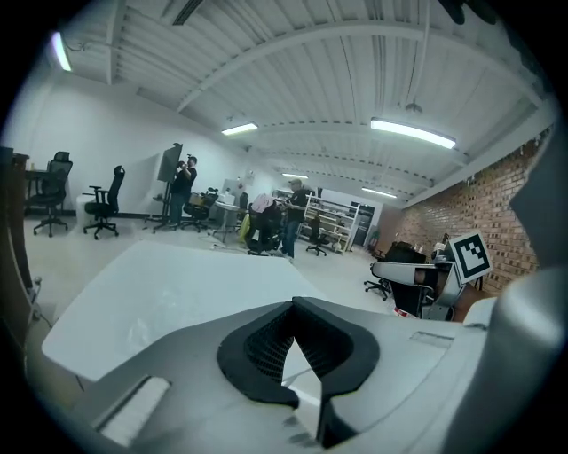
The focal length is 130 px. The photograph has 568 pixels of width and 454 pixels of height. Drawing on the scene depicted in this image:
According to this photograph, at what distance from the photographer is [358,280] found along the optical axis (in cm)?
264.5

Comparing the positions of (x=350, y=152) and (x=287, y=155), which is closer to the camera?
(x=350, y=152)

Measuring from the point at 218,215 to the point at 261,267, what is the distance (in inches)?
156.13

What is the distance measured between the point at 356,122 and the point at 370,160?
1310 mm

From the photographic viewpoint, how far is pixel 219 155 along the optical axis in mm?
3445

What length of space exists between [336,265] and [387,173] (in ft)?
9.02

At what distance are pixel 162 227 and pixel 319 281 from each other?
3431 millimetres

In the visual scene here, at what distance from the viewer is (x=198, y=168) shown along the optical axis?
120.78 inches

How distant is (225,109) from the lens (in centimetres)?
224.3

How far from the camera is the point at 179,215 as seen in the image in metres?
2.54

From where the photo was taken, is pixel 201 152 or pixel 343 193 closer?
pixel 201 152

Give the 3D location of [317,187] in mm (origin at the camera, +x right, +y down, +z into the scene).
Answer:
(1161, -1588, 4945)

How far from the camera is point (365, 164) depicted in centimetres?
304.5

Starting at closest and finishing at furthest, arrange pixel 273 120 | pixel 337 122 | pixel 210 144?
pixel 337 122
pixel 273 120
pixel 210 144

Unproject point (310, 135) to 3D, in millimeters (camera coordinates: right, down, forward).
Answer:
(533, -2160, 2695)

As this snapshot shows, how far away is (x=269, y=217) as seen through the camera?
73.61 inches

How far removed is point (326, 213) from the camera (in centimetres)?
479.8

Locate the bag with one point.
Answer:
(141, 327)
